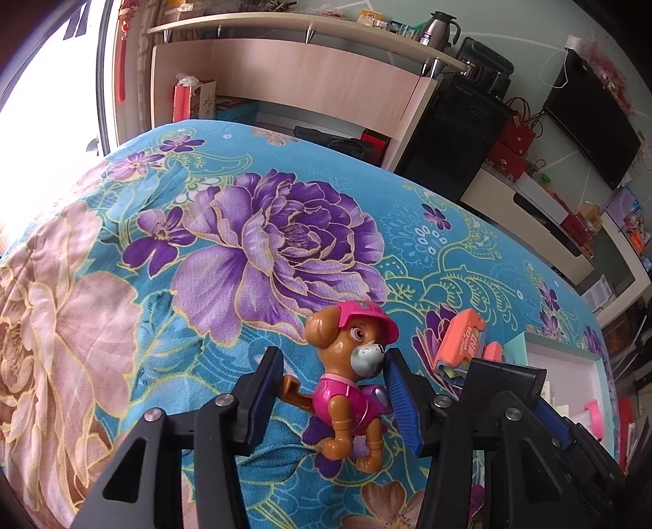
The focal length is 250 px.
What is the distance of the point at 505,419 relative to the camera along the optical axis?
0.197 feet

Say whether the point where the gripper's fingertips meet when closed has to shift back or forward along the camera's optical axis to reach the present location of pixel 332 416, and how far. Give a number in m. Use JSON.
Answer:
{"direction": "back", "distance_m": 0.035}

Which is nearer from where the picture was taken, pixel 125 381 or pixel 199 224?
pixel 125 381

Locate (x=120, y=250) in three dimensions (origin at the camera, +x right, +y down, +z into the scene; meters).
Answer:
(-0.176, -0.031, 0.152)

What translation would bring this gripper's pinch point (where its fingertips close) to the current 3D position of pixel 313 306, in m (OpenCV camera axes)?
(-0.012, -0.021, 0.050)

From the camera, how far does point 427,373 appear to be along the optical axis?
0.175 m

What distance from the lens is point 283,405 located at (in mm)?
134

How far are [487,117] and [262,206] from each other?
115.2 centimetres

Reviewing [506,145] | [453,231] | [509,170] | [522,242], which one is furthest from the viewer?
[522,242]

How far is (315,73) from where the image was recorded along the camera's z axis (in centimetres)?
93.7

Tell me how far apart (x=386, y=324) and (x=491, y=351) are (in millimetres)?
141

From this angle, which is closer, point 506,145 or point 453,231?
point 453,231

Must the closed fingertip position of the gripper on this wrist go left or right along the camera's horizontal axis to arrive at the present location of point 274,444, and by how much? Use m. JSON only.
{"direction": "left", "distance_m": 0.031}

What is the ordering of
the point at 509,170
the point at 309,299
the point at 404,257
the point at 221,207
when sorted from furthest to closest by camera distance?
the point at 509,170 → the point at 404,257 → the point at 221,207 → the point at 309,299

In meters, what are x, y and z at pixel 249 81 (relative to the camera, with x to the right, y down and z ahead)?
(-0.462, -1.172, 1.005)

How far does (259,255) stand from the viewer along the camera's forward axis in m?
0.192

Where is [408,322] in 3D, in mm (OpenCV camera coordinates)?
(63, 29, 196)

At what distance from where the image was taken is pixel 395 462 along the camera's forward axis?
127 mm

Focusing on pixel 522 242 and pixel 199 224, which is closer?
pixel 199 224

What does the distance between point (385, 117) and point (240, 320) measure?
132.8 cm

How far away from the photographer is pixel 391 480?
11.9cm

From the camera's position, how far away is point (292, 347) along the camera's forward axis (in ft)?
0.516

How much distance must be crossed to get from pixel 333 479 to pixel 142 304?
168mm

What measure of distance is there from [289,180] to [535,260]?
0.435m

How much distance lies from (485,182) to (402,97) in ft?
1.989

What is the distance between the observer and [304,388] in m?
0.144

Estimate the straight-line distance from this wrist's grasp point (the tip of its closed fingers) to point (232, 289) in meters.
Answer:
0.087
